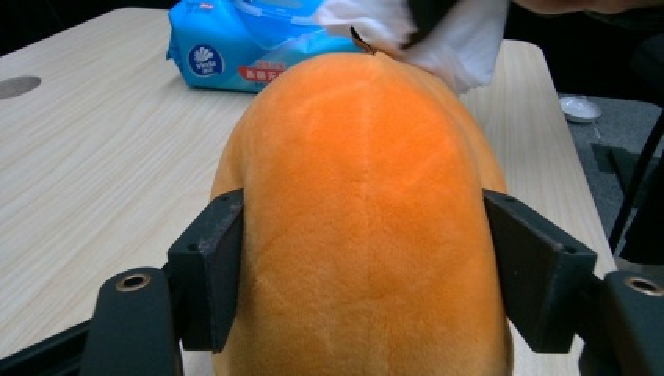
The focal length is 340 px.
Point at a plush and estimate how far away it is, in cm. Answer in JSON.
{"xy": [357, 159], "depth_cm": 7.4}
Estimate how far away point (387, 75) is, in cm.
8.7
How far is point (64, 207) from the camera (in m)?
0.219
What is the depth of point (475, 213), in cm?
7.9
